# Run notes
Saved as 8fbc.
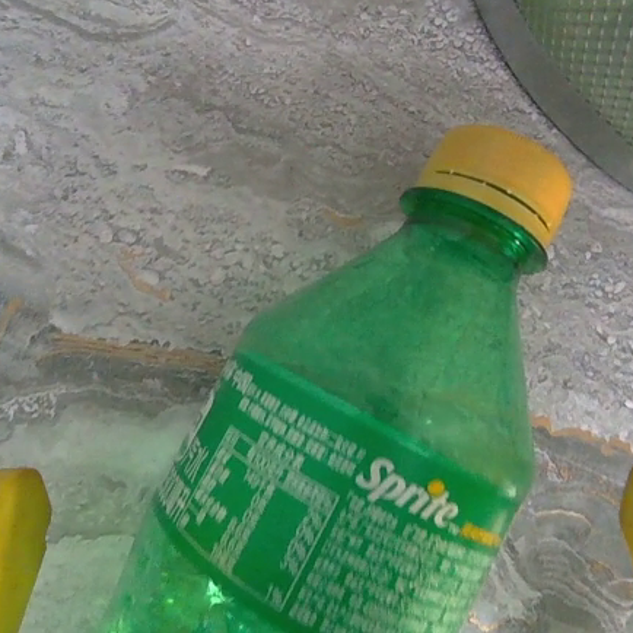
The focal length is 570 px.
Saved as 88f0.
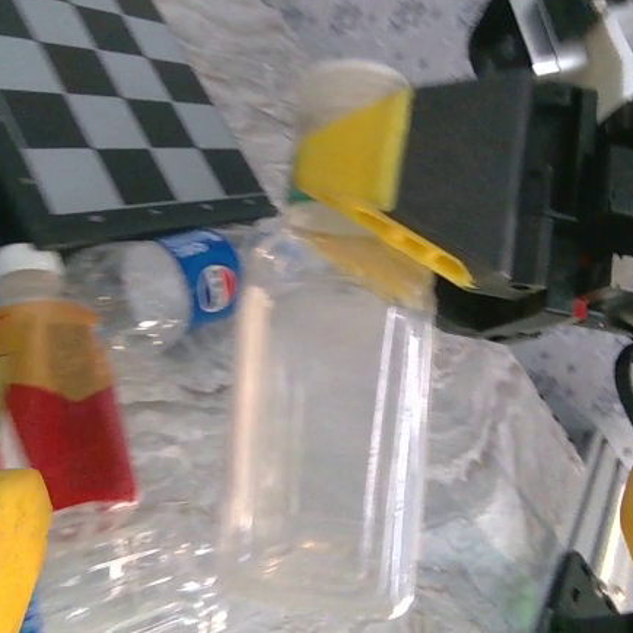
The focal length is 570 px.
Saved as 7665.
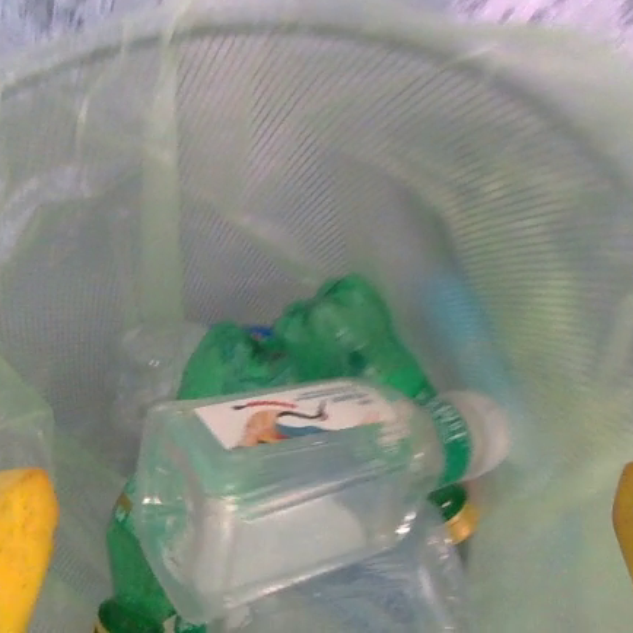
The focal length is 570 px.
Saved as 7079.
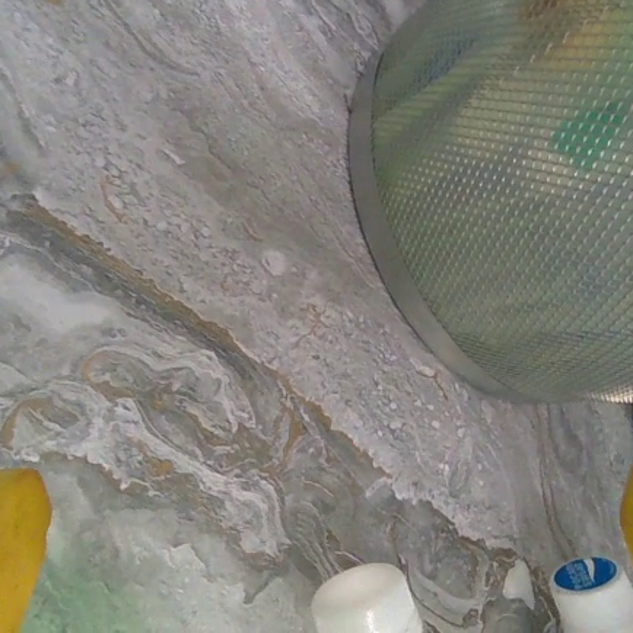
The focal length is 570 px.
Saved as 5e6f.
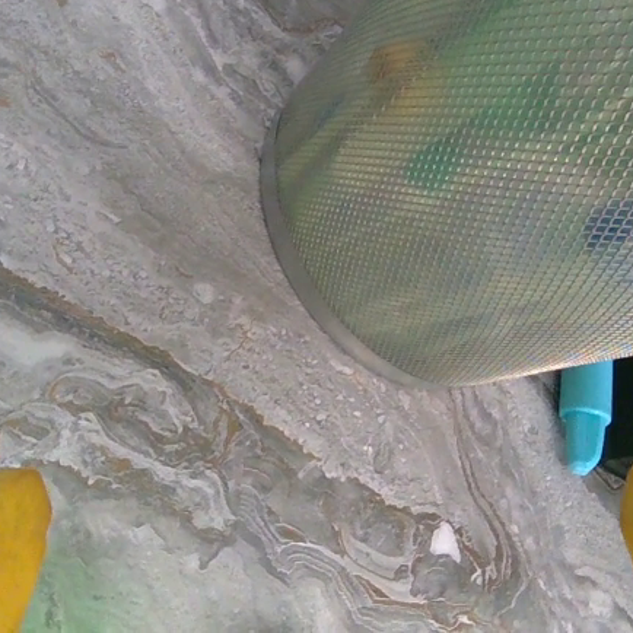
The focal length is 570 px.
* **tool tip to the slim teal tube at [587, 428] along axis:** 8.8 inches.
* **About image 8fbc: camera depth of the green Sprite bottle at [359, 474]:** 3.3 inches.
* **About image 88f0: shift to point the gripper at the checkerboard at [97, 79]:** Left: 5.7 inches, then up: 1.3 inches.
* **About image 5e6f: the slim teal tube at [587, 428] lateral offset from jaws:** Right: 6.5 inches.
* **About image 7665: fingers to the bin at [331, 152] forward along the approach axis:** 6.8 inches.
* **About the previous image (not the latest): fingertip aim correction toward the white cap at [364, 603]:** Right: 0.4 inches, then down: 3.3 inches.
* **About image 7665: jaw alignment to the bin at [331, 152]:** Right: 0.0 inches, then up: 0.7 inches.
